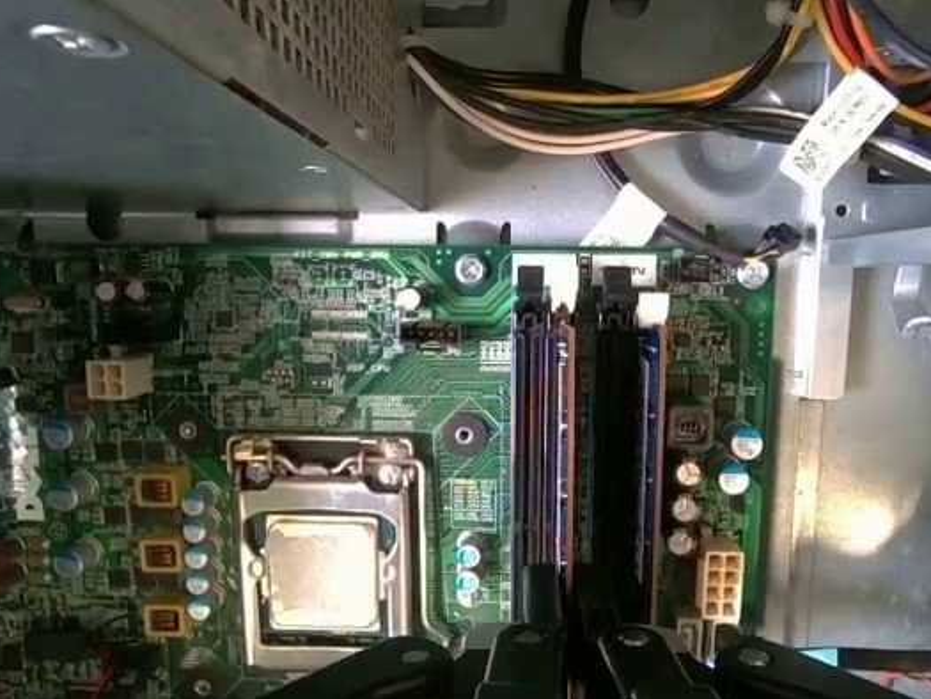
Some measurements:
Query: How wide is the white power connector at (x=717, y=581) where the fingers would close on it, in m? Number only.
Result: 0.012
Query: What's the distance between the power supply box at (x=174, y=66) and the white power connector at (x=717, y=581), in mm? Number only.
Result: 166
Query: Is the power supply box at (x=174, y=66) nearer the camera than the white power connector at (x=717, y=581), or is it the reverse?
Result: power supply box
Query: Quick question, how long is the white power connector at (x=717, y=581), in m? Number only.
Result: 0.021
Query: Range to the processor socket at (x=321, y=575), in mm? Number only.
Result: 189
